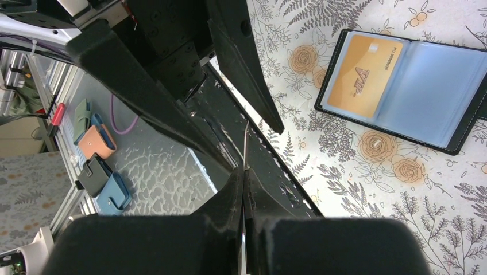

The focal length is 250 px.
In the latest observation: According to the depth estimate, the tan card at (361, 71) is 28.3 cm from the camera.
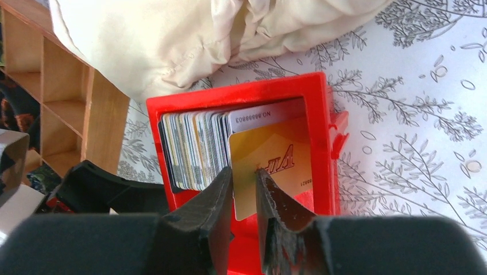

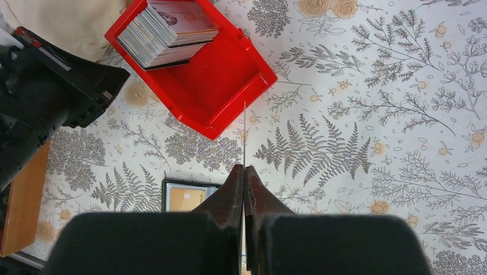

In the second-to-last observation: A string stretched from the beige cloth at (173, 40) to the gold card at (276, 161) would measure 13.2 cm.
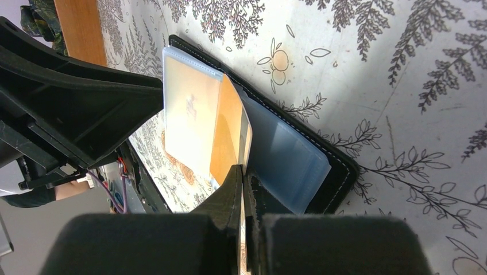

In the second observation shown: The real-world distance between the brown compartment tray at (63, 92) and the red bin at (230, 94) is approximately 28.1 cm.
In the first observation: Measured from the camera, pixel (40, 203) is 170.9 cm away.
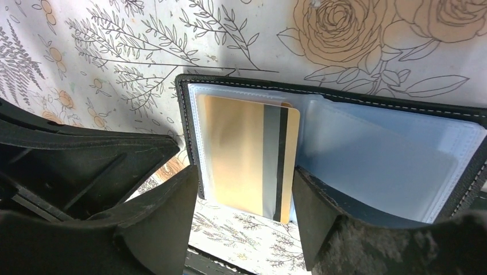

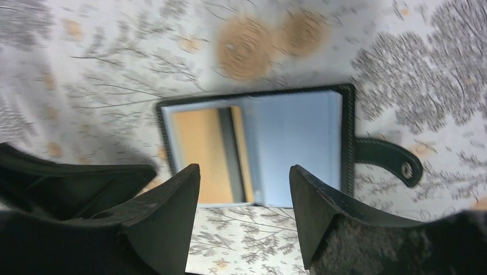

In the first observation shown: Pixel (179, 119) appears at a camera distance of 14.8 cm.
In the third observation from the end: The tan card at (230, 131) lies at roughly 14.8 cm from the camera.
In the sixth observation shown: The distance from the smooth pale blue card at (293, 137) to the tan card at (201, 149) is 7.6 cm.
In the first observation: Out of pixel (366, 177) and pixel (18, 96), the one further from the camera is pixel (18, 96).
